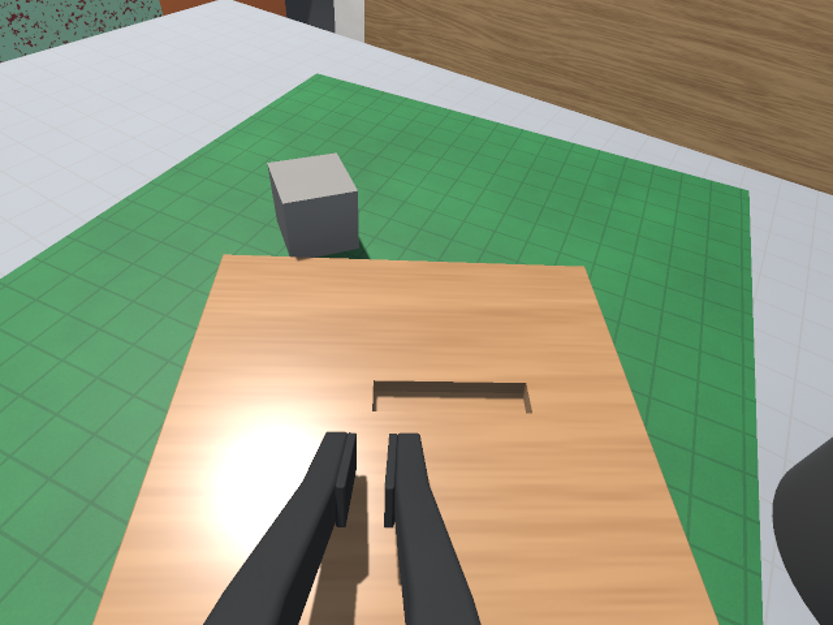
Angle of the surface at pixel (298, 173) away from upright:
90 deg
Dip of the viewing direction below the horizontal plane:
47 deg
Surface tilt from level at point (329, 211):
90 deg
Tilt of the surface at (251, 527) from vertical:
90 deg
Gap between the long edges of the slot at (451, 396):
1.3 cm
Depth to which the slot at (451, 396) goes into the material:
0.7 cm
